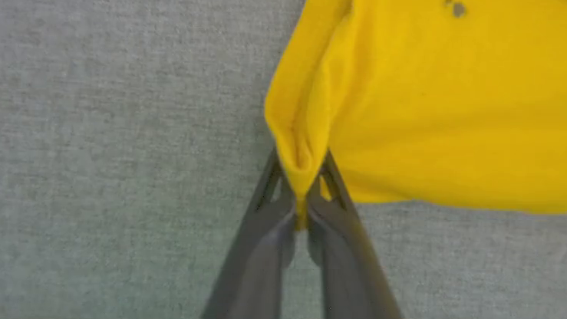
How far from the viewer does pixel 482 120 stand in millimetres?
107

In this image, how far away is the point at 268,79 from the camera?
0.353ft

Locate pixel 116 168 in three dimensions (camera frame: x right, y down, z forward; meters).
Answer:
(-0.048, 0.002, 0.108)

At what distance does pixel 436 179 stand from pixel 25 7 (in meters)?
0.13

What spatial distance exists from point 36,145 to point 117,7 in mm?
46

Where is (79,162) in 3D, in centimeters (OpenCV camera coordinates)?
(-5.9, 0.1, 10.8)

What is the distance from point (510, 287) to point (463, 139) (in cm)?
4.9

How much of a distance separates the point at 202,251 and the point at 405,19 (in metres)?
0.09

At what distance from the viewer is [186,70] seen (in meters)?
0.11

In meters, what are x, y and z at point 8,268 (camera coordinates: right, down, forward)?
(-0.080, 0.031, 0.109)

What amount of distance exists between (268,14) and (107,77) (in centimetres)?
5.0

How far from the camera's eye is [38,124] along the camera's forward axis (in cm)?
10.7

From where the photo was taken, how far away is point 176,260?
111 mm

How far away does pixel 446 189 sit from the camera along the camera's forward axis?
0.11 meters

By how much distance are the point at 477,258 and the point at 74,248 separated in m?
0.12

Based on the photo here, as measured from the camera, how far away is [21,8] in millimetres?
106

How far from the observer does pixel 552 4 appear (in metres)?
0.11

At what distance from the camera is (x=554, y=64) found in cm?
10.6
